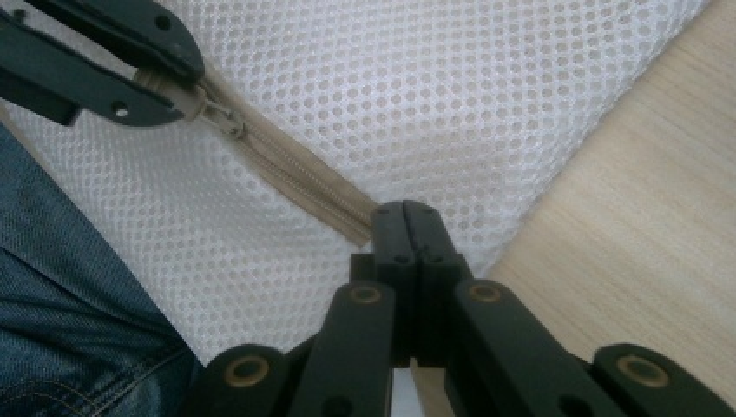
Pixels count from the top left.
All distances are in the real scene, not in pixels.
Q: how far apart point (485, 204) and point (162, 275)
A: They're about 11.0cm apart.
Q: how far apart point (346, 172) and point (410, 216)
A: They're about 3.6cm apart.
Q: how far apart point (195, 330) and point (181, 235)
A: They're about 3.2cm apart.
Q: 5.3cm — is point (181, 235) closer than that to the camera? Write 1 for yes and 0 for no.
A: 0
Q: Which is the more faraway one, point (410, 216) or point (346, 172)?
A: The farther one is point (346, 172).
Q: Need to know the nearer one: point (162, 275) or point (493, 79).
A: Point (493, 79), it seems.
Q: What's the depth of point (195, 330) in this frame?
A: Close to 12.0cm.
